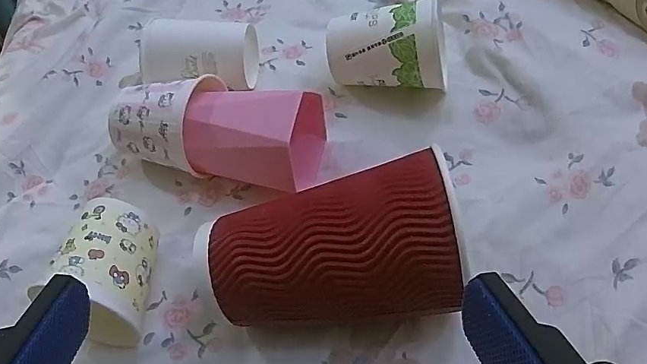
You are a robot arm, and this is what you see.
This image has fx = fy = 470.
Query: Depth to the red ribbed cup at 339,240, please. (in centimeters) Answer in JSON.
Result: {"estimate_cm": 20.4}
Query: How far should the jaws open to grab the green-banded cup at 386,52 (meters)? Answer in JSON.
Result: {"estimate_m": 0.057}
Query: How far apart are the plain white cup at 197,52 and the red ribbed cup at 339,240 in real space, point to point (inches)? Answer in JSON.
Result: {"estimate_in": 8.0}
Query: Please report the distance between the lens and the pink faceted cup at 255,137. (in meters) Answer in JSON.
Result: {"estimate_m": 0.277}
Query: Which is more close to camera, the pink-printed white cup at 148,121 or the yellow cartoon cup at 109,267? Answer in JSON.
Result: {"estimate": "yellow cartoon cup"}
